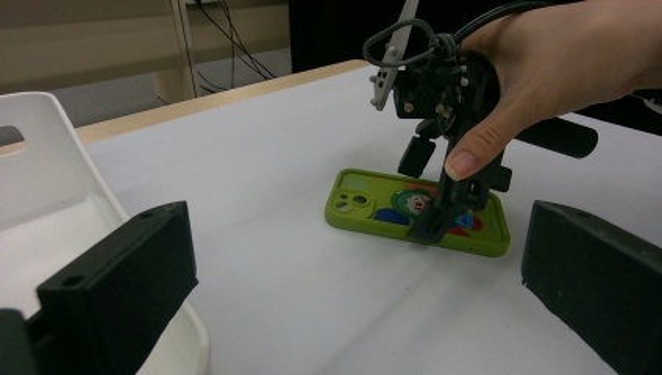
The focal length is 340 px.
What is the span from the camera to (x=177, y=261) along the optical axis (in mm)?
83

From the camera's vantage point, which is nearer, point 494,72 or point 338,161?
point 494,72

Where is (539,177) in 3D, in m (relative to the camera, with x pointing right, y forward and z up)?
(0.234, 0.375, 0.012)

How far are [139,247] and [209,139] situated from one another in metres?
0.354

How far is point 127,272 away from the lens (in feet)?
0.211

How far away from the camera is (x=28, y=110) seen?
0.811ft

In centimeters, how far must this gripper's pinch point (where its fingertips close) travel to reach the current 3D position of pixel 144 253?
6.5

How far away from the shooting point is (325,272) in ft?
0.805

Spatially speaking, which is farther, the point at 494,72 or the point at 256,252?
the point at 256,252

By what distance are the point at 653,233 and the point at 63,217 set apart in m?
0.509

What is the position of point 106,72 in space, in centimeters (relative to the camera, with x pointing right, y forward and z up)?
(-98.8, 149.1, 51.4)

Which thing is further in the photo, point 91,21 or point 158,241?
point 91,21

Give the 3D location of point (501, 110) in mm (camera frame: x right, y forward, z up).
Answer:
(99, 192, 45)

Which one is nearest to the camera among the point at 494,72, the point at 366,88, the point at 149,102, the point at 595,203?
the point at 494,72

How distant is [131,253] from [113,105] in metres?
2.458

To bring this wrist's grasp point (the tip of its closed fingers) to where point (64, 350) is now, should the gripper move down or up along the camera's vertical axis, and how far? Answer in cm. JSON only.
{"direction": "down", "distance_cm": 2.0}

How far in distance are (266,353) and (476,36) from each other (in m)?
0.240

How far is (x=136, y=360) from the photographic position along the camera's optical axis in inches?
2.66

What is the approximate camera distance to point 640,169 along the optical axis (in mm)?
401

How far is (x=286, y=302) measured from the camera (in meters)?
0.222

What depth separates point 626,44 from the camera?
179mm

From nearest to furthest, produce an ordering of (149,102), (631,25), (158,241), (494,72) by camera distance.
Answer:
1. (158,241)
2. (631,25)
3. (494,72)
4. (149,102)

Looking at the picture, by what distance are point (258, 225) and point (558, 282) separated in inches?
9.16

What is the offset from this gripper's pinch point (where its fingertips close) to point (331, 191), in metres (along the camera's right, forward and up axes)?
(-0.007, 0.191, 0.005)

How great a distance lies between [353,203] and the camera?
29.4cm

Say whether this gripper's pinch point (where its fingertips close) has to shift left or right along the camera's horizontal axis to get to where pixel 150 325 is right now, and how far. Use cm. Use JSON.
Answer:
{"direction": "left", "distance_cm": 4.8}

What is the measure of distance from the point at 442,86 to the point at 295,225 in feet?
0.512
